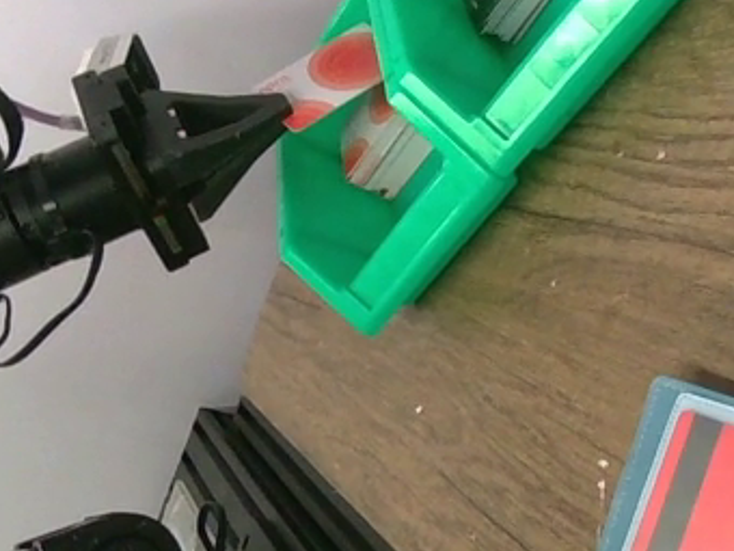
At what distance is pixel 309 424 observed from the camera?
0.552 metres

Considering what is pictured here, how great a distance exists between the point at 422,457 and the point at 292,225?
147 mm

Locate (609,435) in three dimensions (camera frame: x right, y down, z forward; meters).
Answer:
(0.094, 0.062, 0.323)

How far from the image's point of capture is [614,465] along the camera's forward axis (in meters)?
0.316

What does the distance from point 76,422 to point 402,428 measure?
1.244 ft

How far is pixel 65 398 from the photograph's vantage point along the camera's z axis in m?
0.711

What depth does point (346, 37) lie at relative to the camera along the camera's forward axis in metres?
0.504

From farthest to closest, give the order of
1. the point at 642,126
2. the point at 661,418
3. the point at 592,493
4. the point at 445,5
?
the point at 445,5 → the point at 642,126 → the point at 592,493 → the point at 661,418

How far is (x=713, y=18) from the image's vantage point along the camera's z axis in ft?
1.145

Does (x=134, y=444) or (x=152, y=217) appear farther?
(x=134, y=444)

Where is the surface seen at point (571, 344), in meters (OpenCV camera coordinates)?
(0.088, 0.030, 0.359)

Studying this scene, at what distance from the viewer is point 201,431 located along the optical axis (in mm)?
741

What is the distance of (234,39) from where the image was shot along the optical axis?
716mm

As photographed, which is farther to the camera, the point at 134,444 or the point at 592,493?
the point at 134,444

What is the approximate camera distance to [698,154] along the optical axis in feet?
1.085

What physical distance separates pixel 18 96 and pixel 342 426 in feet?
1.224

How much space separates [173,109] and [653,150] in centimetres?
25.4

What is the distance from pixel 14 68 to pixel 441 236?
413mm

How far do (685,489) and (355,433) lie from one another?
0.254 metres

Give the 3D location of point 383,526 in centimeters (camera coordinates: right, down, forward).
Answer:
(0.9, 13.3, 44.0)

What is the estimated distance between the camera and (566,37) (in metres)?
0.360

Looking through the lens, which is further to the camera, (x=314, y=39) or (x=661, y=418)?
(x=314, y=39)

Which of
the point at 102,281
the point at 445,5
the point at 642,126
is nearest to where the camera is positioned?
the point at 642,126
